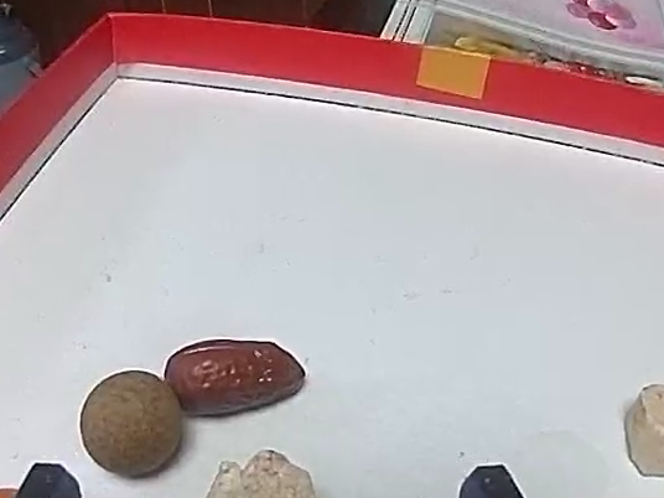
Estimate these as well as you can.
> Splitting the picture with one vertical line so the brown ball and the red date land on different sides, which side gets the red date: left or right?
Right.
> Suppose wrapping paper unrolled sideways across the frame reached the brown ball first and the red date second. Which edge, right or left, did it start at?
Left.
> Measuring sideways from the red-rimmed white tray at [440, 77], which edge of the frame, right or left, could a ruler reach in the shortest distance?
Right.
